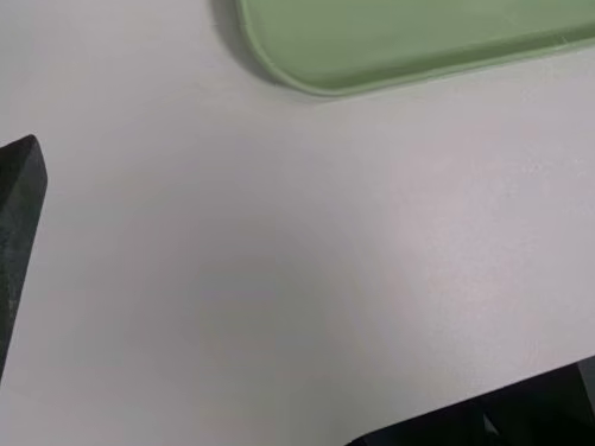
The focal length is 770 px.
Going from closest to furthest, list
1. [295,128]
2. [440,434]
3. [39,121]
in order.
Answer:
[39,121] → [295,128] → [440,434]

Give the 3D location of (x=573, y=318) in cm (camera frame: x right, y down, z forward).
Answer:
(12.3, 4.2, 35.1)

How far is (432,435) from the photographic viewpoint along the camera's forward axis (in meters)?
0.475

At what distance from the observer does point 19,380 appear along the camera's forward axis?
27.8 centimetres

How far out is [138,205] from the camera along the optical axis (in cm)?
28.0

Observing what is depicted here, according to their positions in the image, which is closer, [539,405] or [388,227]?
[388,227]

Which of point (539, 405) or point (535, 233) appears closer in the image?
point (535, 233)

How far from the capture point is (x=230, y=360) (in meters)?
0.302

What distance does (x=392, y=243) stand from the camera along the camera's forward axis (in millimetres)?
316

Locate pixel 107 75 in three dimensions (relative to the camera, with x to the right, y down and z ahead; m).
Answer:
(-0.068, -0.053, 0.267)

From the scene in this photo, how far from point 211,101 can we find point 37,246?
8.2cm

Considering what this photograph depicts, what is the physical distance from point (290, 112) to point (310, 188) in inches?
1.21

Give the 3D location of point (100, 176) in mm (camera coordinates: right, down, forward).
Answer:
(-71, -17, 273)

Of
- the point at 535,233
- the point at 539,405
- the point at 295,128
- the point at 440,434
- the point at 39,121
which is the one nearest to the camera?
the point at 39,121

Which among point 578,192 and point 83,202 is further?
point 578,192

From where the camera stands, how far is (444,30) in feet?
0.999

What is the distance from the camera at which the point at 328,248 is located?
30.7cm

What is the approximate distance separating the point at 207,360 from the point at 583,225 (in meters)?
0.175

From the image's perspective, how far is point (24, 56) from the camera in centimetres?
25.8

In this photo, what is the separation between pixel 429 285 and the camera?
32.5 cm

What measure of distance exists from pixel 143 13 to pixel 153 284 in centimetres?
9.9

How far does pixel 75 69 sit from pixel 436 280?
168 millimetres

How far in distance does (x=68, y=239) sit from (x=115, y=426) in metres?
0.075
